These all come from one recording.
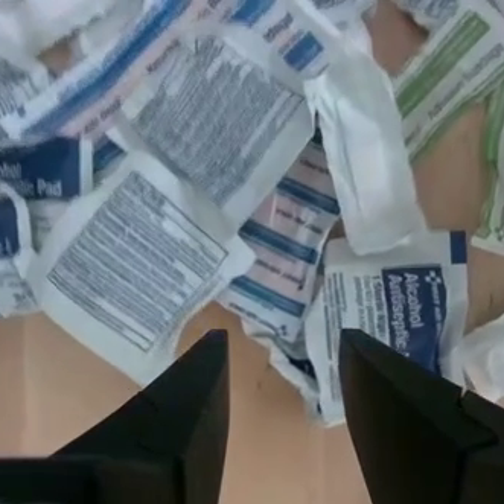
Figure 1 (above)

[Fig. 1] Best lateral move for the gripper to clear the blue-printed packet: left.
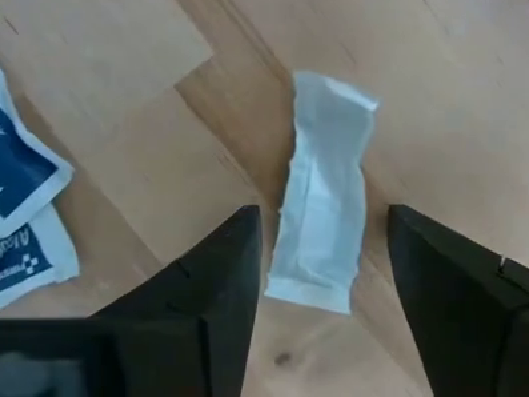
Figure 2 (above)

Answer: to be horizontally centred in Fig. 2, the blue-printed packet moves right.
